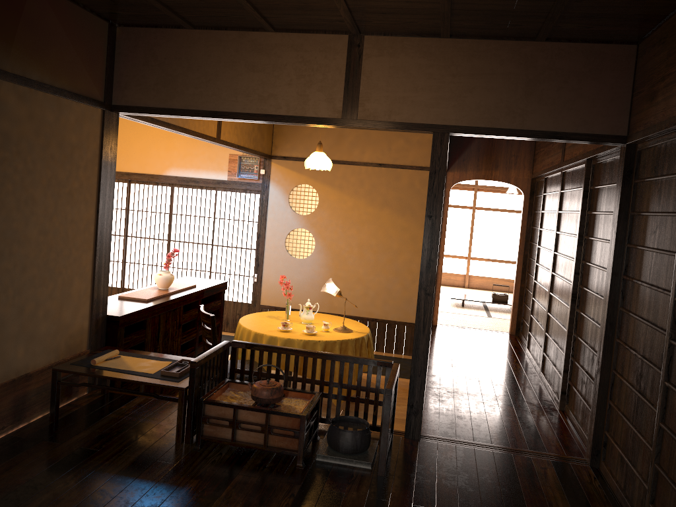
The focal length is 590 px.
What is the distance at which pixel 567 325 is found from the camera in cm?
466

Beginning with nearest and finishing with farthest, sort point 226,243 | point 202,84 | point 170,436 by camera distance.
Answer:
1. point 170,436
2. point 202,84
3. point 226,243

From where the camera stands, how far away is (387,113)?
149 inches

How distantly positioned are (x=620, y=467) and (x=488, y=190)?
8647 mm

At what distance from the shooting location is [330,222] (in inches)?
309

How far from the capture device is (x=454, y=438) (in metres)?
3.92

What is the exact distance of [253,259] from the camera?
987 cm

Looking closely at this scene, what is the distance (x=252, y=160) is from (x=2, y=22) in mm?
4933

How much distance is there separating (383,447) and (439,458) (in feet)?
1.68

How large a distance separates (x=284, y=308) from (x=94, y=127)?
4479mm

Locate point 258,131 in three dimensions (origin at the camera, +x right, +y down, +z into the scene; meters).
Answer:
(-1.00, -1.31, 7.33)

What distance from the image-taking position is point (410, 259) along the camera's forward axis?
7674mm

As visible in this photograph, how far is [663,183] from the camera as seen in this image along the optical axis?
3.07m

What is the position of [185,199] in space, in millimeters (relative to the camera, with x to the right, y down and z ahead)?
(-2706, -653, 10360)

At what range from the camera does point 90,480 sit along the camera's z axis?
2952mm

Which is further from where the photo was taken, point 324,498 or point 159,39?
point 159,39

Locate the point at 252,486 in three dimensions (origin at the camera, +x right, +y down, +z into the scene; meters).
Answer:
(-0.44, 1.30, 3.04)

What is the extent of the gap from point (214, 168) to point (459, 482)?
5.87 meters

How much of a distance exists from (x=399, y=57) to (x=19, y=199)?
2435 mm

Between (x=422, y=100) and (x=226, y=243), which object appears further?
(x=226, y=243)

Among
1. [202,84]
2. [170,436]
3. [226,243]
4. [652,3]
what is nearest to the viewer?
[652,3]

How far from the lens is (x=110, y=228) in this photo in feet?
14.0
